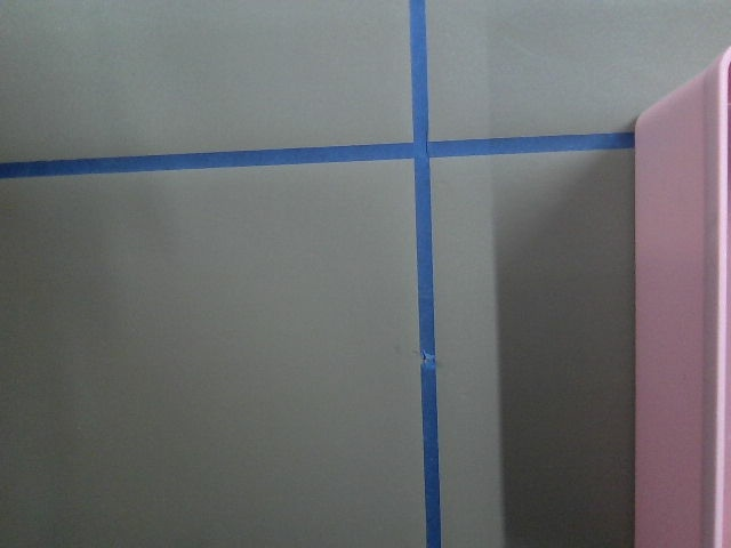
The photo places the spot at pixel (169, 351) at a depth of three hundred fifty-eight millimetres.
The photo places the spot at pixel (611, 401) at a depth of three hundred forty-five millimetres.
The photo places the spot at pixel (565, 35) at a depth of three hundred twenty-six millimetres.
